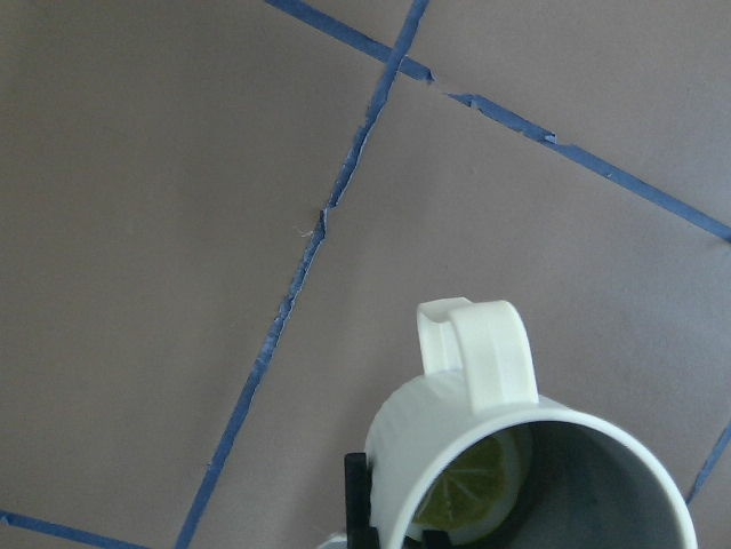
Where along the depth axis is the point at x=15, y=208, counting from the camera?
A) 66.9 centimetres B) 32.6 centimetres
B
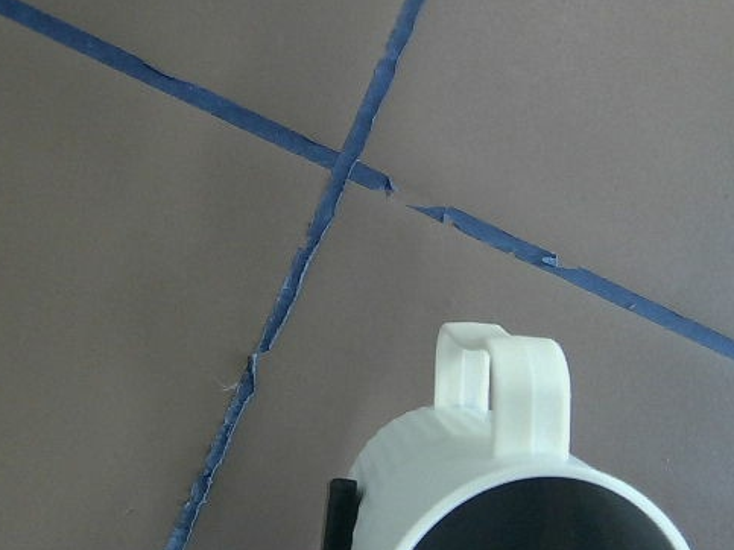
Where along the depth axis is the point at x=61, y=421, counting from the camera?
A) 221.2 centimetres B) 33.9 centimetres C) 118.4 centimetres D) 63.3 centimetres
B
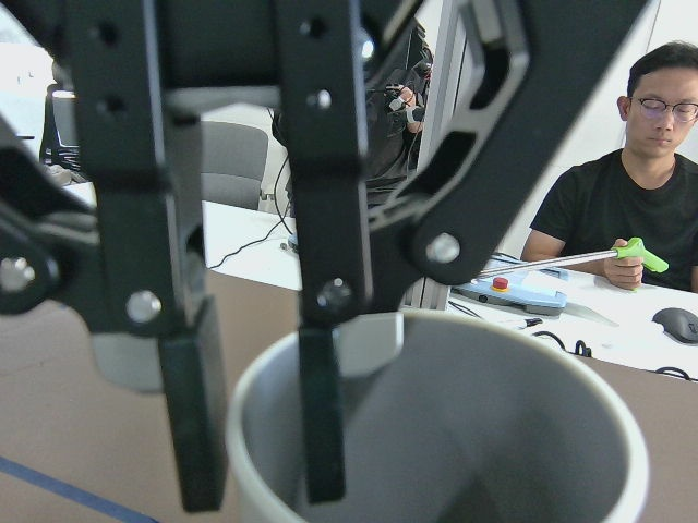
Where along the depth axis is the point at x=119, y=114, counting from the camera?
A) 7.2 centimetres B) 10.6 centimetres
A
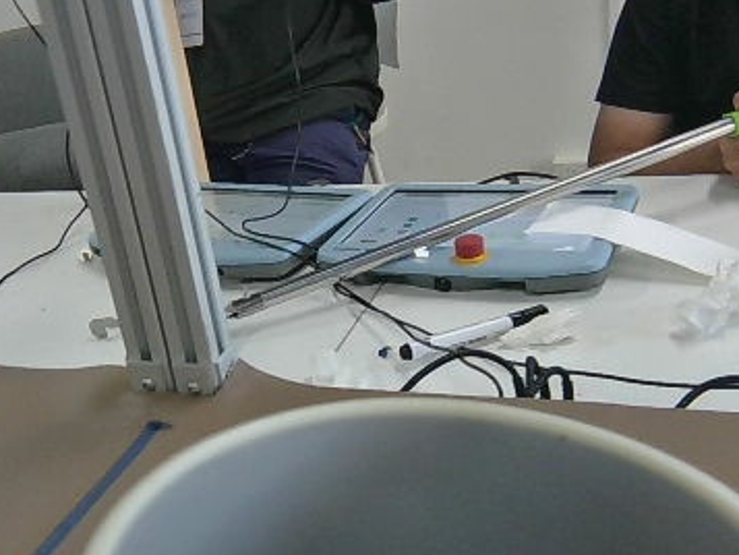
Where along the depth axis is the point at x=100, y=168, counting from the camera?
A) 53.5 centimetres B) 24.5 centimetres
A
